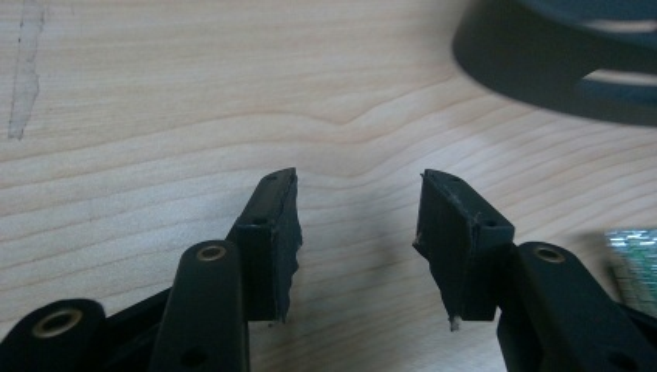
For the surface at (375, 282) versus the surface at (281, 113), closer to the camera is the surface at (375, 282).
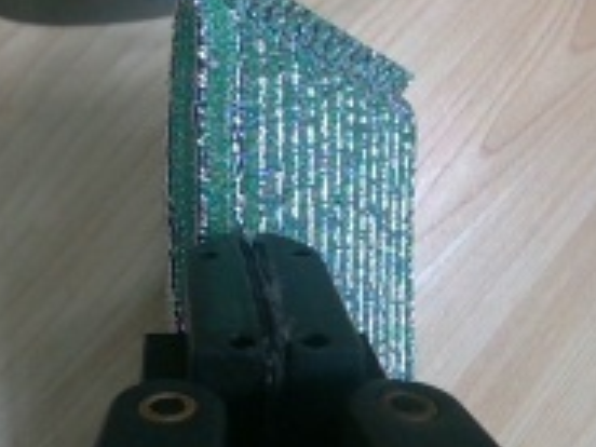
For the surface at (221, 72) versus the surface at (442, 380), closer to the camera is the surface at (221, 72).
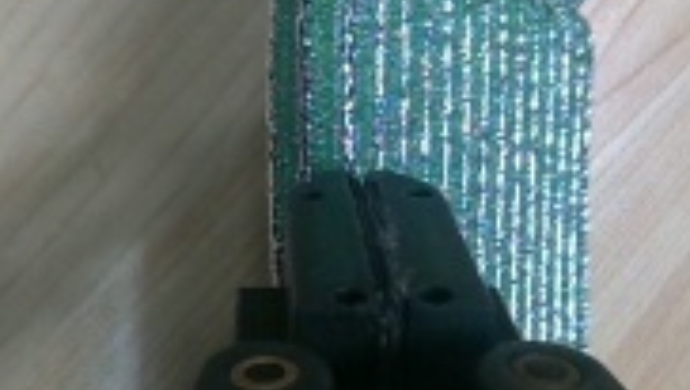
For the surface at (138, 365) versus the surface at (312, 251), closer to the camera is the surface at (312, 251).
